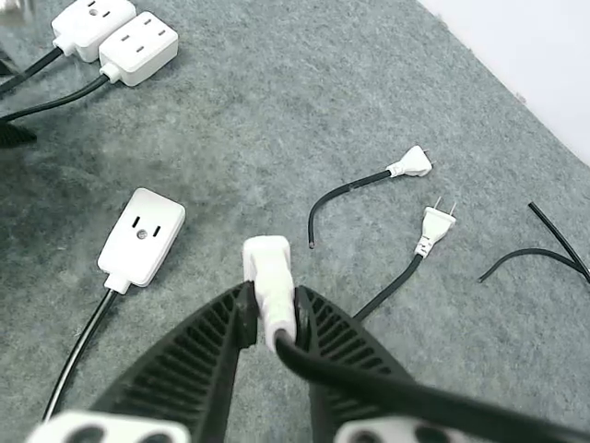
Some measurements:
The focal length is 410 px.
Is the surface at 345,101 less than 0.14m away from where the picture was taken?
No
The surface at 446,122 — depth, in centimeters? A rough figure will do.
Roughly 38cm from the viewpoint.
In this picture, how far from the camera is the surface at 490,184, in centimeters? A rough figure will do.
It's 37cm away.
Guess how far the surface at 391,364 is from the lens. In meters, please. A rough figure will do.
The camera is 0.10m from the surface at 391,364.
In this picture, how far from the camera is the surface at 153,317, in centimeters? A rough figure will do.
It's roughly 23cm from the lens.
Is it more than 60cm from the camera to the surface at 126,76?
No
